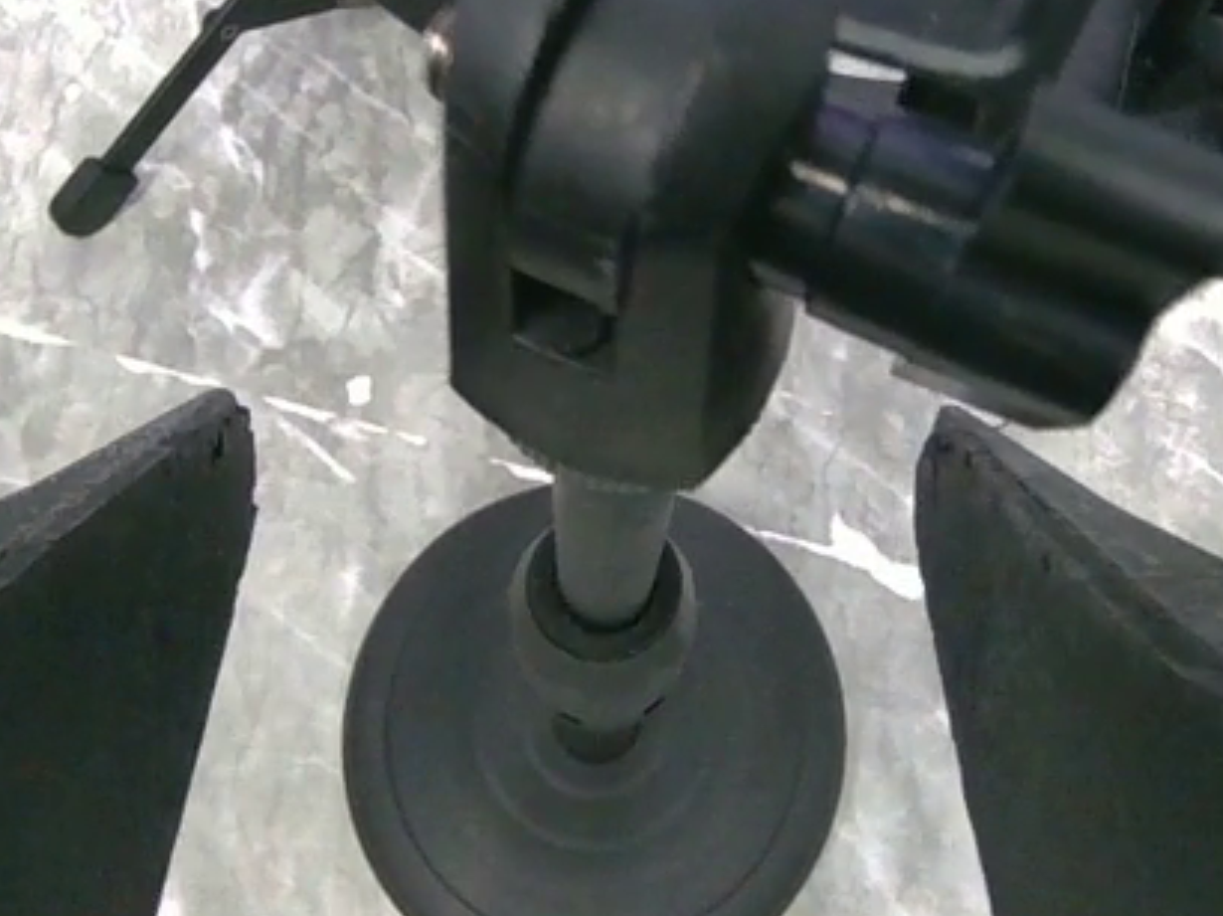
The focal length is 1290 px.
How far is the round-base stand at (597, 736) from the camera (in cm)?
27.8
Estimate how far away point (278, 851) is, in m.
0.277
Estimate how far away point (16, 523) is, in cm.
10.1
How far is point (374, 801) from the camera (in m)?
0.274
